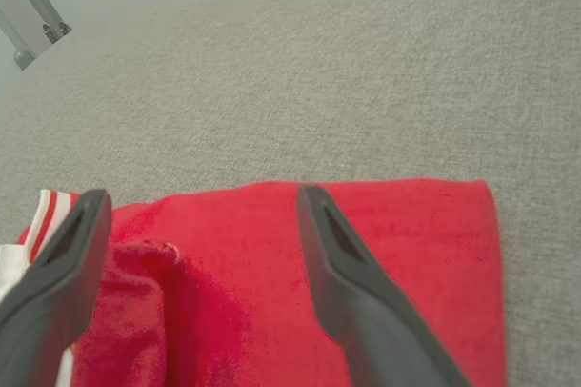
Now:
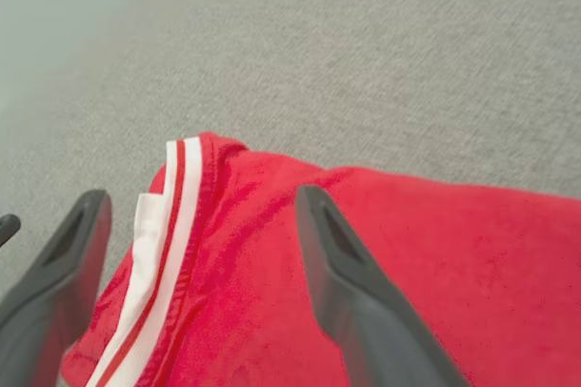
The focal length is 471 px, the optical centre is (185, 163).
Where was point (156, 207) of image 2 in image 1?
[15, 259]
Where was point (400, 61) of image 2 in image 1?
[215, 116]
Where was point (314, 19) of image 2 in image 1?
[155, 93]
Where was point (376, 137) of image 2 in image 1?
[199, 176]
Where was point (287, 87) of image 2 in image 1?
[133, 149]
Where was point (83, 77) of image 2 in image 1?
out of view
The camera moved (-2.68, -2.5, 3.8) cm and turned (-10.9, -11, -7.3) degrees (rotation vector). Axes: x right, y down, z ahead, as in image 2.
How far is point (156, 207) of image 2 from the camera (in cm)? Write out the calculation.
Same point in image 1: (15, 259)
Lens distortion: small
Without the rotation = (15, 259) rotated by (10.9, 11, 7.3) degrees = (109, 150)
Disparity in y = 150 − 207 = -57 px
Pixels from centre = 150 − 163 = -13 px
Depth = (focal length × move down − pixels from centre × move ahead) / disparity = (471 × (-2.5) − (-13) × 3.8) / (-57) = (-1177.5 − (-49.4)) / (-57) = -1128.1 / (-57) = 19.8 cm
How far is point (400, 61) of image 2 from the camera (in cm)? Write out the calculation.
Same point in image 1: (215, 116)
Lens distortion: small
Without the rotation = (215, 116) rotated by (10.9, 11, 7.3) degrees = (323, 30)
Disparity in x = 323 − 400 = -77 px
Pixels from centre = 323 − 185 = 138 px
Depth = (focal length × move right − pixels from centre × move ahead) / disparity = (471 × (-2.68) − 138 × 3.8) / (-77) = (-1262.28 − 524.4) / (-77) = -1786.68 / (-77) = 23.2 cm
